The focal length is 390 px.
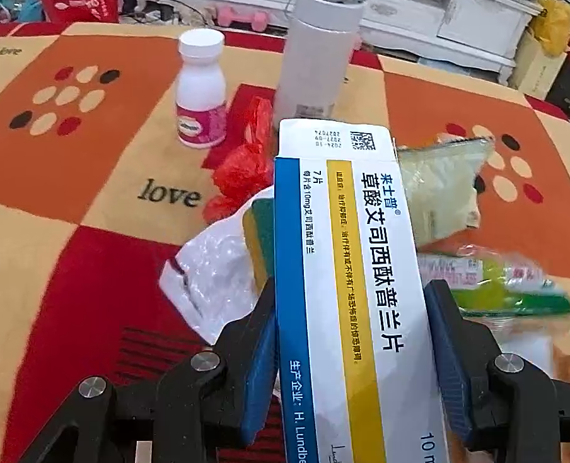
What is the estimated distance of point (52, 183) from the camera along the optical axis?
31.7cm

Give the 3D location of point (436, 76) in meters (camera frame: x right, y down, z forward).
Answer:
(0.224, -0.235, 0.522)

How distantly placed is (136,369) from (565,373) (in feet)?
1.060

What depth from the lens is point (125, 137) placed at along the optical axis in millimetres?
364

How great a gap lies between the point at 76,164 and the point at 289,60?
0.746ft

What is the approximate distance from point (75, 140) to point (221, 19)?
1.556m

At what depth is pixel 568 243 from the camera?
33.1cm

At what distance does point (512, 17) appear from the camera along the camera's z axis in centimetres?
134.4

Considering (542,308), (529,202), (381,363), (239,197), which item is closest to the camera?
(381,363)

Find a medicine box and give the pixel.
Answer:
(355, 322)

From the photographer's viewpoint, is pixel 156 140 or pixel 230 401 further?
pixel 156 140

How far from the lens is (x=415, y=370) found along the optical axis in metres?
0.096

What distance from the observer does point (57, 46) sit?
47.6 cm

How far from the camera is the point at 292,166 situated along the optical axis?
0.127 m

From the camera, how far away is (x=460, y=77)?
0.534m

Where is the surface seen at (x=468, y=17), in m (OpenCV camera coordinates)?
(0.793, -0.962, 1.408)

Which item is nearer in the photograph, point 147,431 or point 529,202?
point 147,431

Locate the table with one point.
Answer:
(15,176)

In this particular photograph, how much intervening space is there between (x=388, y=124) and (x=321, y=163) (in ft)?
1.075
